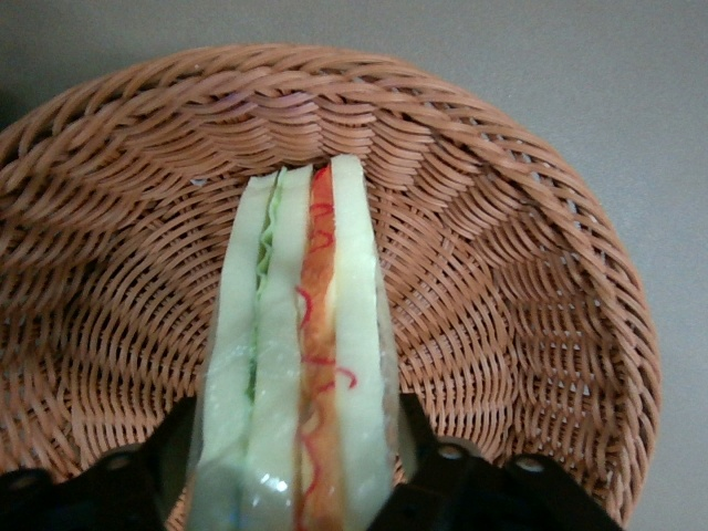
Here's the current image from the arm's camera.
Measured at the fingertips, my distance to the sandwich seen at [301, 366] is 5 centimetres.
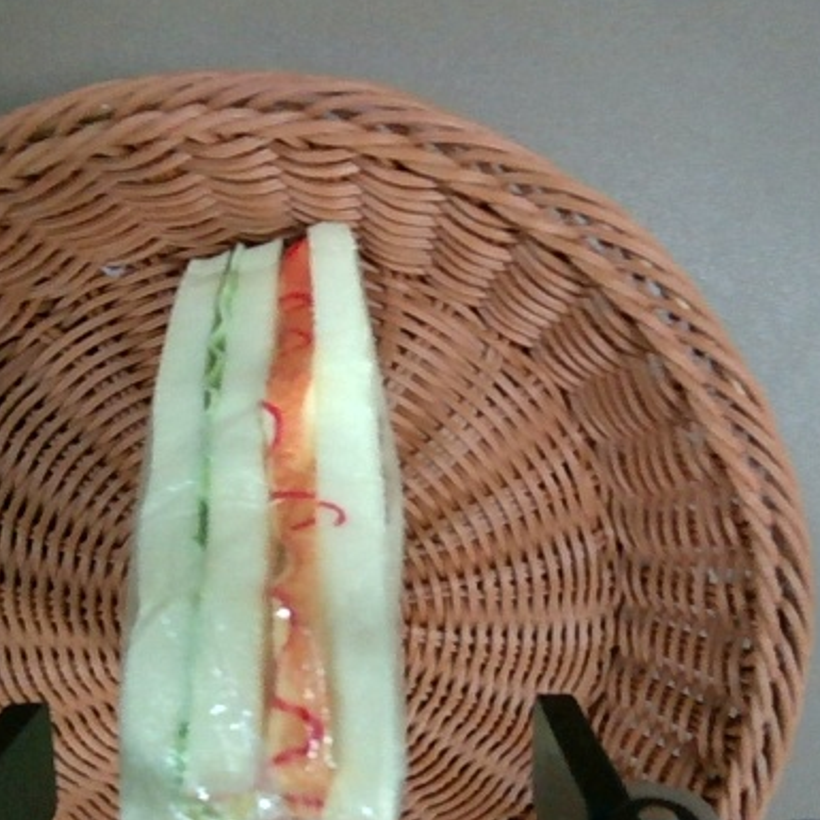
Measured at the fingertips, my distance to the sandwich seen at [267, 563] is 3 centimetres.
